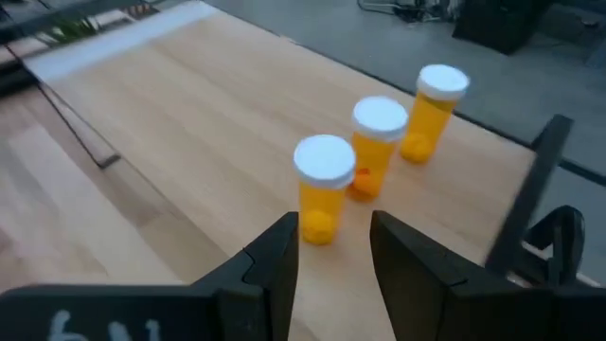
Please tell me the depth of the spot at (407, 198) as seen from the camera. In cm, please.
It's 19.5 cm away.

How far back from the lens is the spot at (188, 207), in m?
0.188 m or so.

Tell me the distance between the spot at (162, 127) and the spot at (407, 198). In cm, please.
That's roughly 18.5 cm.

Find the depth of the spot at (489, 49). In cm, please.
222.1 cm.

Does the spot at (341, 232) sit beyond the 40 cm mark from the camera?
Nope

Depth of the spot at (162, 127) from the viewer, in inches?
About 9.1 in from the camera.

